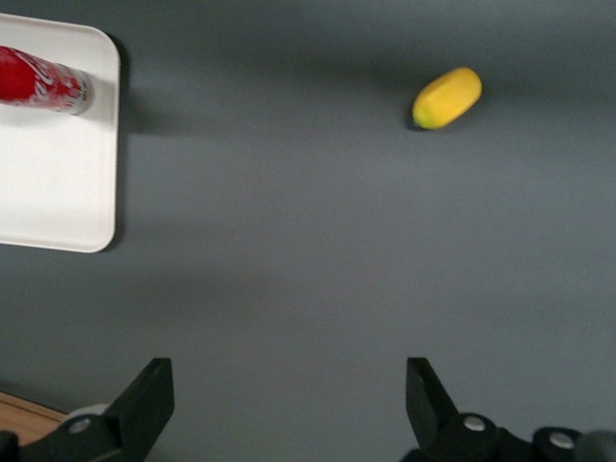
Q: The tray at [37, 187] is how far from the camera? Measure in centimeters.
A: 48.9 centimeters
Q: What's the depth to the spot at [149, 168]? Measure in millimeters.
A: 491 millimeters
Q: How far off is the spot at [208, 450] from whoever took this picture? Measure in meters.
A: 0.581 meters
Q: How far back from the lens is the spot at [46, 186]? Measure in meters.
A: 0.489 meters
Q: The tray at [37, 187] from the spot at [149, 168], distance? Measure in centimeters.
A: 14.0 centimeters
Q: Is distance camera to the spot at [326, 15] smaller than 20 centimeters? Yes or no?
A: no
